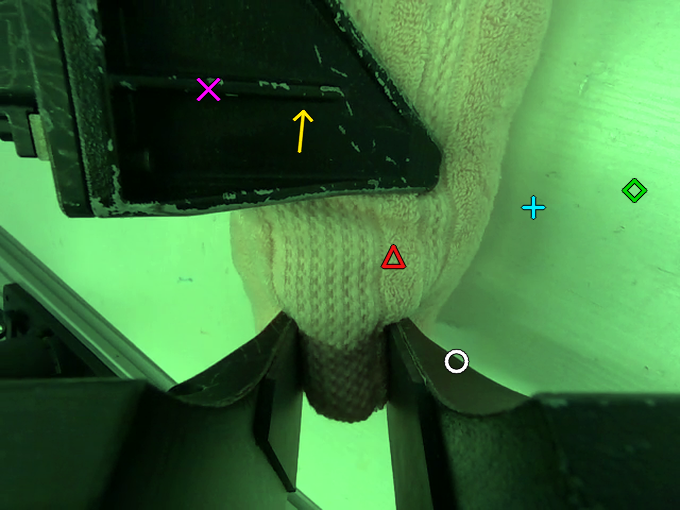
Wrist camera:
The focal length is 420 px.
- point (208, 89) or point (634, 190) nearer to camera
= point (208, 89)
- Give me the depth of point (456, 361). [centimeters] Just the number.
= 9
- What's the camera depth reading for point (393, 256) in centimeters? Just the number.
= 12
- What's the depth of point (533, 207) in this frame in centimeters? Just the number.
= 16
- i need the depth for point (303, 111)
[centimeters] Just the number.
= 9
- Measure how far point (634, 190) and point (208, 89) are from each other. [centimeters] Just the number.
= 14
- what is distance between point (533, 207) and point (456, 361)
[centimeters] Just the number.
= 9
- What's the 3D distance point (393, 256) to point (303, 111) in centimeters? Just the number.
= 5
